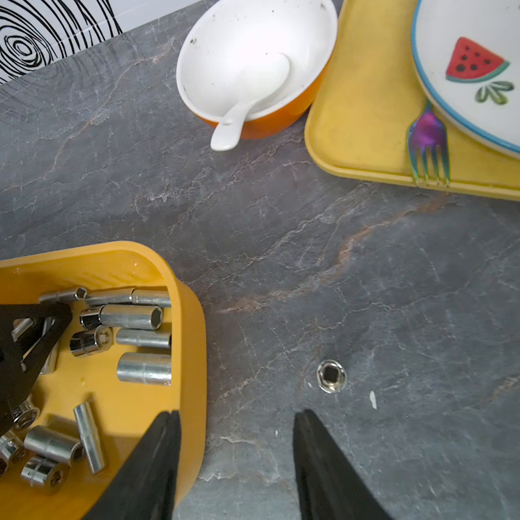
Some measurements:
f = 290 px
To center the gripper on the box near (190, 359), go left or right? Relative to my fingers, the box near (190, 359) is on my left.
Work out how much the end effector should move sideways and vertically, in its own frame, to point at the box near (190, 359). The sideways and vertical offset from the gripper's axis to the box near (190, 359) is 0.026m left and 0.035m down.
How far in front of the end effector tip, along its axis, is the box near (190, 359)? The fingertips would draw level with the box near (190, 359) after a forward move of 0.063m.
